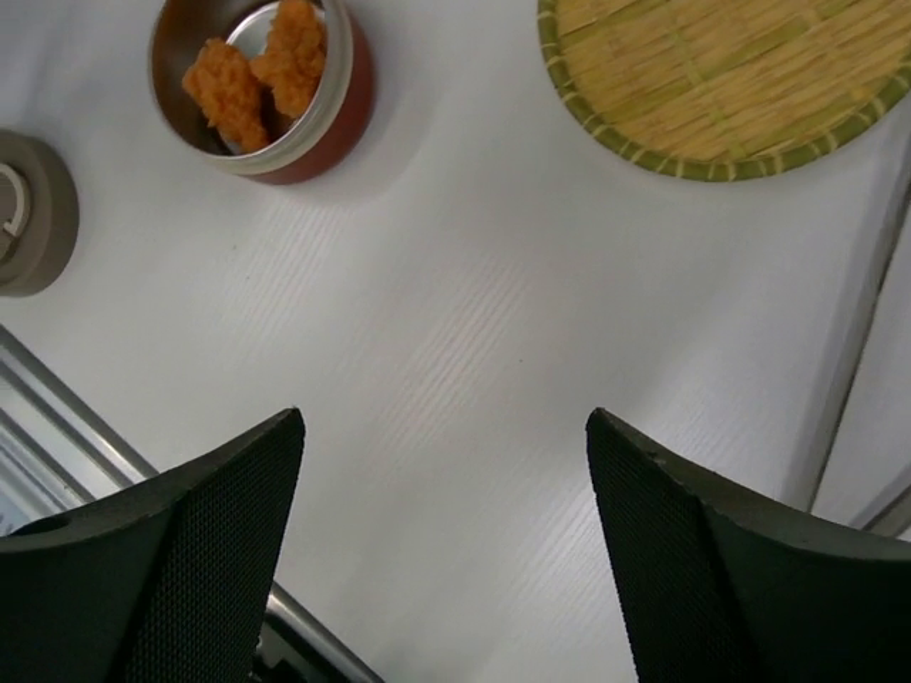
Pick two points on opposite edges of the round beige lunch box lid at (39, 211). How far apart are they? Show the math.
Physical span ≈ 10.1 cm
Endpoints: (39, 141), (39, 290)
Span in the image = 290 − 141 = 149 px
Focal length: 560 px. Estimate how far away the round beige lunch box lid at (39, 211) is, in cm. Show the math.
Depth = focal length × physical span / span in the image = 560 × 10.1 / 149 = 38.0 cm
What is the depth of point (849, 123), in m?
0.244
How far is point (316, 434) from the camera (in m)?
0.341
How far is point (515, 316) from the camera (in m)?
0.306
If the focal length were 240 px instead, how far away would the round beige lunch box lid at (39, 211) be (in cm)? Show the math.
Depth = focal length × physical span / span in the image = 240 × 10.1 / 149 = 16.3 cm
